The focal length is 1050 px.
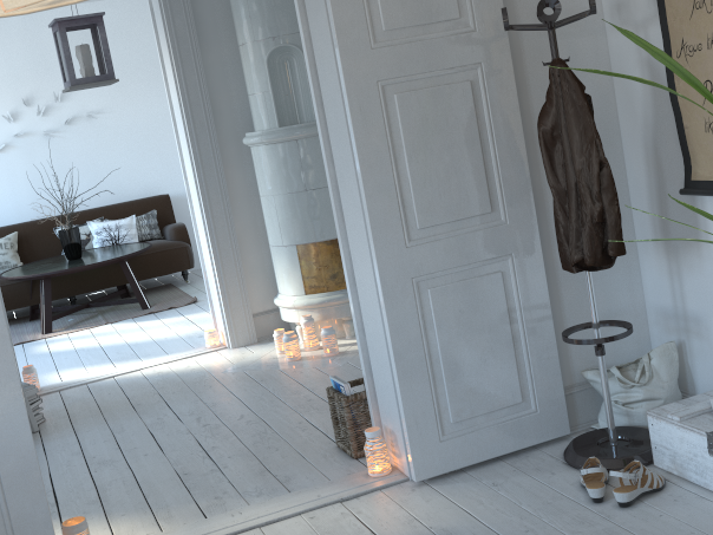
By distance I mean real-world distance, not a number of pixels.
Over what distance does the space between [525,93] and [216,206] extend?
307 cm

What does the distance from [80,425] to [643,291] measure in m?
3.04

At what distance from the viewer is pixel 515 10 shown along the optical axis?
3939 millimetres

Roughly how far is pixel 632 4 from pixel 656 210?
2.59ft

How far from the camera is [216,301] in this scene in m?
6.81

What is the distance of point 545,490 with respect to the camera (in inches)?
144

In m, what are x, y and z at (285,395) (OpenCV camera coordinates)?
(-0.37, 0.66, 5.46)

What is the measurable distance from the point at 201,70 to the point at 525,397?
3.45 meters

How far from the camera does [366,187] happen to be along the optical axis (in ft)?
12.2

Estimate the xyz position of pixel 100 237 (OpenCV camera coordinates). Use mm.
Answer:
(-2396, -278, 9793)

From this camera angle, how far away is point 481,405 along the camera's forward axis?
12.9 ft

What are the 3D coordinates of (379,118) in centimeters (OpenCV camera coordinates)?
(8, -53, 370)

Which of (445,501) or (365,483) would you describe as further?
(365,483)

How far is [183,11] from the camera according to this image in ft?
21.2

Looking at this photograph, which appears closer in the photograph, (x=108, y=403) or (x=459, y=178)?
(x=459, y=178)

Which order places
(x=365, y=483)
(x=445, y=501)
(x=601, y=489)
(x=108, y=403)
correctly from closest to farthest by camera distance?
(x=601, y=489) < (x=445, y=501) < (x=365, y=483) < (x=108, y=403)

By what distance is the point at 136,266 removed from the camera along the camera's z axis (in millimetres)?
9518

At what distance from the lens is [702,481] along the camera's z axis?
11.3 ft

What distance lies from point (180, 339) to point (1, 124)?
12.6ft

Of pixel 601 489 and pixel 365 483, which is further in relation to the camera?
pixel 365 483

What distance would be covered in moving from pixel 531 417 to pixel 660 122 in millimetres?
1214

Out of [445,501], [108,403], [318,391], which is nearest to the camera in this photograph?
[445,501]

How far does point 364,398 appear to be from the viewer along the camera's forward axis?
4.29 m
